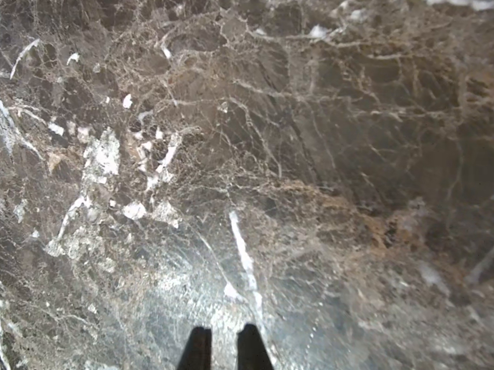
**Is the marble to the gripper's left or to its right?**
right

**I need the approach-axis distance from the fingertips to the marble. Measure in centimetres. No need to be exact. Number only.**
10

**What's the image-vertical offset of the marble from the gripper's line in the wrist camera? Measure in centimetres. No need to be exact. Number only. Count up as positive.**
3

